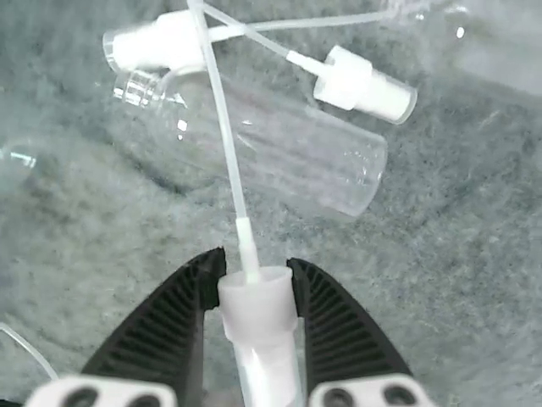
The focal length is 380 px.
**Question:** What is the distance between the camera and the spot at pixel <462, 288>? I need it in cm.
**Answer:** 20.9 cm

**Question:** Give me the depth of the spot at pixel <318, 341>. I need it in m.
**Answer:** 0.095 m

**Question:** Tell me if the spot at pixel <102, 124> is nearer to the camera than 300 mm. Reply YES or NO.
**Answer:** YES

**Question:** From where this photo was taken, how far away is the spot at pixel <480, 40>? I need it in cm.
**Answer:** 17.2 cm

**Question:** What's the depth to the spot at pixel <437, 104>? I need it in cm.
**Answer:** 18.0 cm

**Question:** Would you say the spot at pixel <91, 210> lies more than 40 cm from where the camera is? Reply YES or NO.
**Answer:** NO

